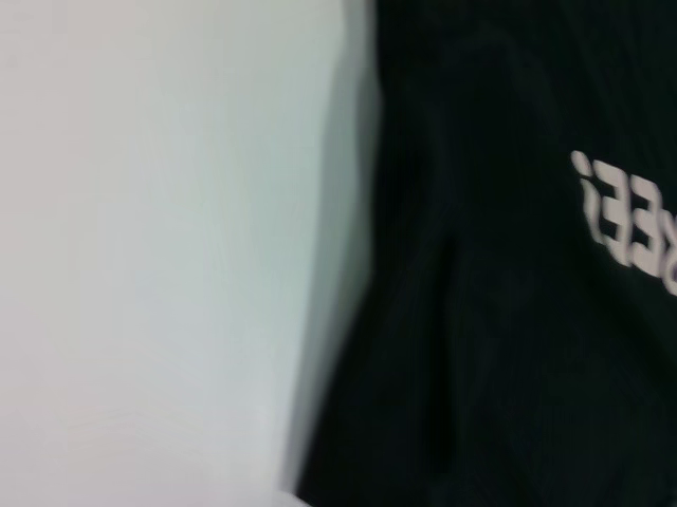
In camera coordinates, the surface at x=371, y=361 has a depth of 22 centimeters.
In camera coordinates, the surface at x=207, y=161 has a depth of 19 centimeters.
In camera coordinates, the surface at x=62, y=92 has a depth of 16 centimeters.
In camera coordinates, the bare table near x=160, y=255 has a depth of 18 centimeters.
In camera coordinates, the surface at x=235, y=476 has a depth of 19 centimeters.
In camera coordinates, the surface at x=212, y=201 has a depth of 19 centimeters.
